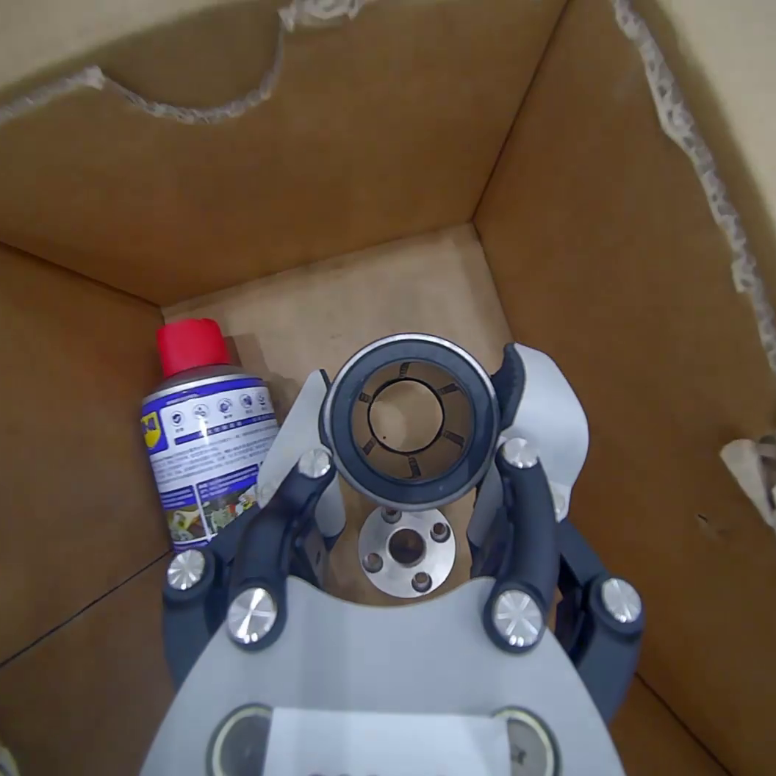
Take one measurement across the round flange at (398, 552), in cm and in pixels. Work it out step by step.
Physical size ≈ 5.4 cm
Edges: (358, 552), (454, 554)
Size in the image = sqrt((454 - 358)^2 + (554 - 552)^2) = 96 px
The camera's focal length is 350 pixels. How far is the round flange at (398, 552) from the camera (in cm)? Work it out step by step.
Distance = focal length * physical size / size in the image = 350 * 5.4 / 96 = 19.7 cm
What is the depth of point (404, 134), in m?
0.140
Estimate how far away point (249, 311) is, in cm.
22.8
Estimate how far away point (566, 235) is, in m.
0.141
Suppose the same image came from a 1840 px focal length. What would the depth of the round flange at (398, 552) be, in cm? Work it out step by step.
Distance = focal length * physical size / size in the image = 1840 * 5.4 / 96 = 103.5 cm
